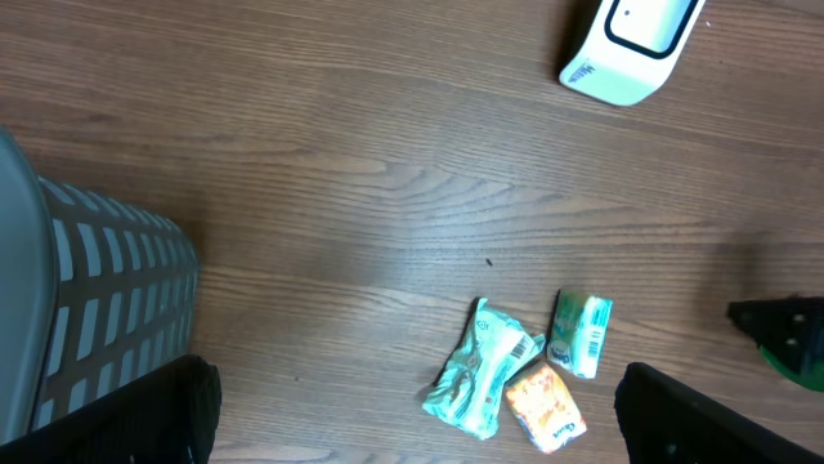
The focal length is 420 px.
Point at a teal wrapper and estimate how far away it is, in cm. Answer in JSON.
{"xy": [496, 349], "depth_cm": 39.5}
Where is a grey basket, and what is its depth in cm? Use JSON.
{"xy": [95, 316], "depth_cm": 19.0}
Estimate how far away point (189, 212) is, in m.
0.39
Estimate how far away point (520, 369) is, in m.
0.43
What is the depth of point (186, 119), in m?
0.39
